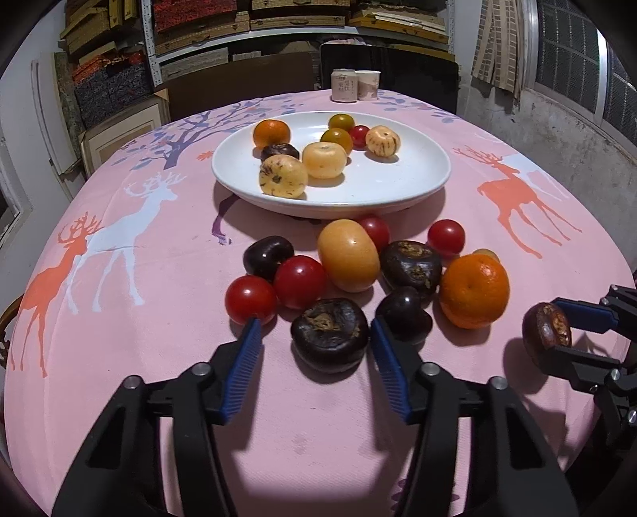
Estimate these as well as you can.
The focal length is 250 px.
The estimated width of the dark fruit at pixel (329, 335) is 0.037 metres.
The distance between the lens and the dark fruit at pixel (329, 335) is 0.113 metres.
